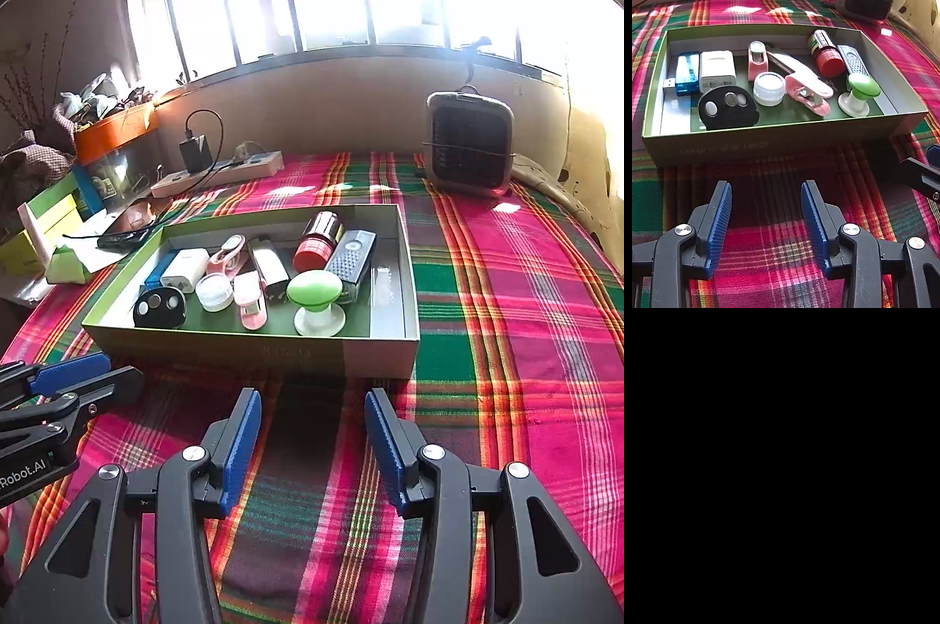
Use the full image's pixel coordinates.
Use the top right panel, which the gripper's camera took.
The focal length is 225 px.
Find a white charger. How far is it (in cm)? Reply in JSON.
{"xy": [716, 70], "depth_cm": 18.8}
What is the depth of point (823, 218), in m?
0.09
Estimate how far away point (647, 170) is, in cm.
14.5
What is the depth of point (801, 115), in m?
0.19
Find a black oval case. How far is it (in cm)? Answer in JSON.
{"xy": [726, 107], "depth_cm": 16.4}
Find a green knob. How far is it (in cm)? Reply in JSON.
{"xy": [861, 92], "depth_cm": 17.9}
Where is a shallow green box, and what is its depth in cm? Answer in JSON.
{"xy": [765, 142], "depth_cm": 14.6}
